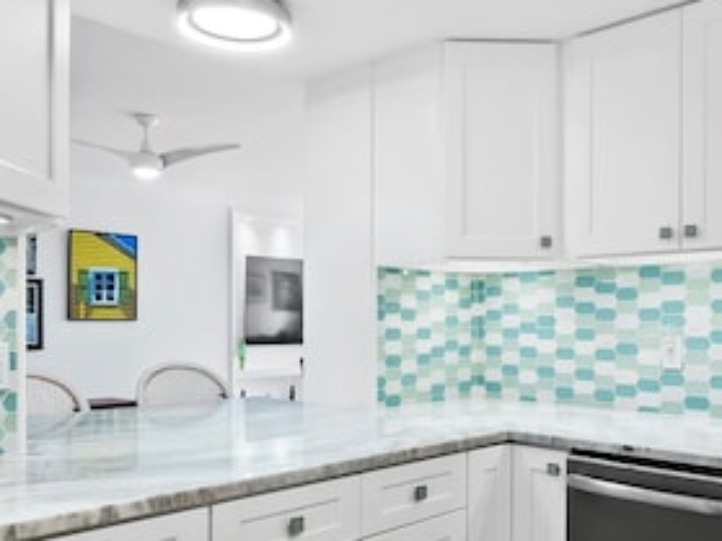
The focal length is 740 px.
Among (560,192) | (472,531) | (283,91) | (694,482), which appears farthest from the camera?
(283,91)

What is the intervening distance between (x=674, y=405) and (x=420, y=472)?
1.07 m

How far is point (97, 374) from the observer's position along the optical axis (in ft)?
19.1

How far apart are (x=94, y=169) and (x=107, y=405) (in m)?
1.75

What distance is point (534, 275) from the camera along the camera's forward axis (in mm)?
2982

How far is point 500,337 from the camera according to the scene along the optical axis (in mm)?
3079

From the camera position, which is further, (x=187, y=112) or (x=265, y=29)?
(x=187, y=112)

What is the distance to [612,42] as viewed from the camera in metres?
2.43

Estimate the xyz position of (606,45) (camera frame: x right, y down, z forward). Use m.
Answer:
(0.82, -0.74, 2.44)

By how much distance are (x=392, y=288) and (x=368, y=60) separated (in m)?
0.87

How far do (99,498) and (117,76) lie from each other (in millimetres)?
2586

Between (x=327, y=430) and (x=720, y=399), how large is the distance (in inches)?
51.8

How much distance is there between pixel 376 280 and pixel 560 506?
3.67 ft

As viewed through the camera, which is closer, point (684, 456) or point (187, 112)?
point (684, 456)

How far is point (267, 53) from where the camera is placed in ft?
8.76

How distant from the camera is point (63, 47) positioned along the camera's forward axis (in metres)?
1.72

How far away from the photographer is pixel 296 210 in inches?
283

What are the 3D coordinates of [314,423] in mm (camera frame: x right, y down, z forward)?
(-141, 498, 2377)

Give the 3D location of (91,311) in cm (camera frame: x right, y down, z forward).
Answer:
(-201, 34, 580)

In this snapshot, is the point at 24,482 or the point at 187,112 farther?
the point at 187,112

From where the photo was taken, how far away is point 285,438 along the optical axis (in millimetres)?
2085

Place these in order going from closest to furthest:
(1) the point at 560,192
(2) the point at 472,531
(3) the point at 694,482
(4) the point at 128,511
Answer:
(4) the point at 128,511
(3) the point at 694,482
(2) the point at 472,531
(1) the point at 560,192

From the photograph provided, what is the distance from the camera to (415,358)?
2.95 meters
